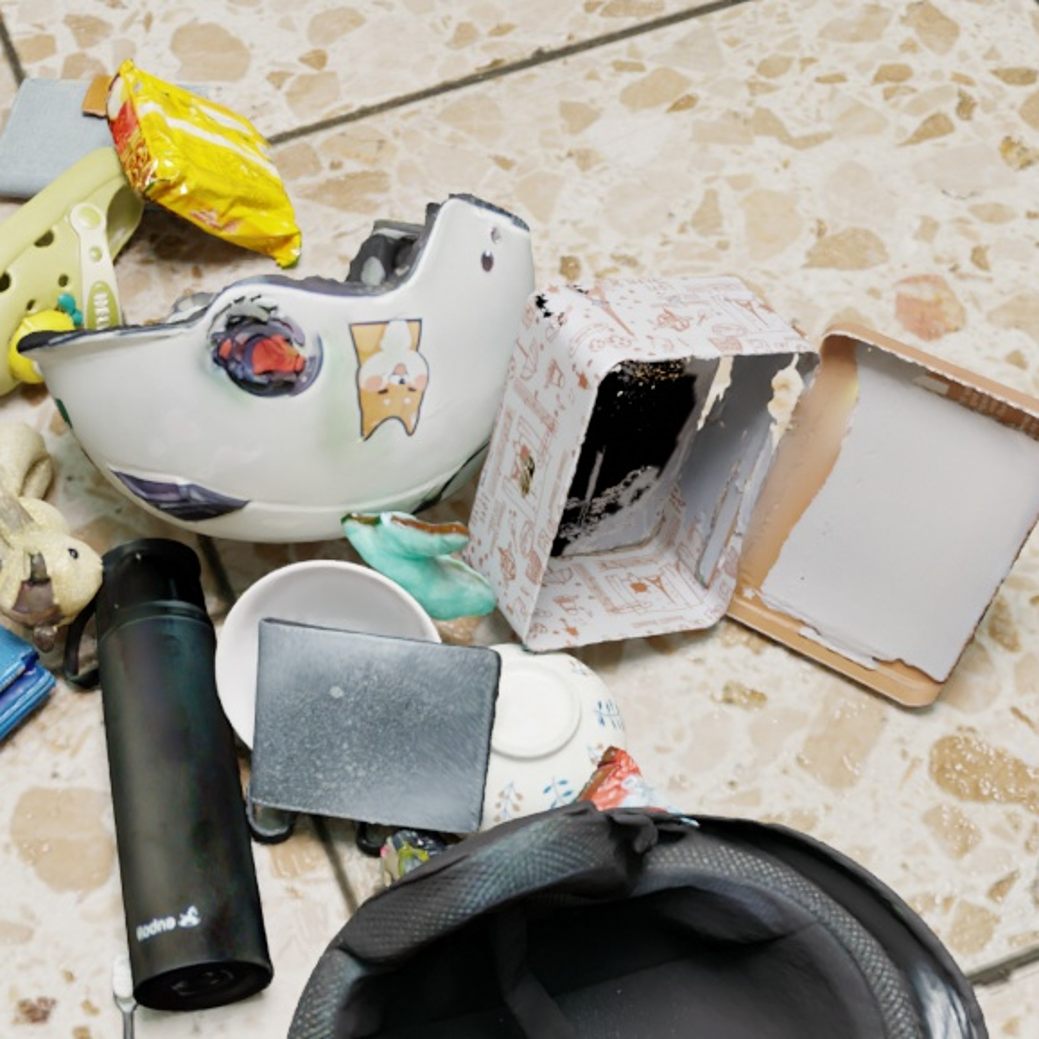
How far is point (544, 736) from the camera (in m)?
0.81
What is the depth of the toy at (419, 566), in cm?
83.1
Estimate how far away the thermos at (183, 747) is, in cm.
84.6
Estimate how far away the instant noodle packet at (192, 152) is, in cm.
101.6
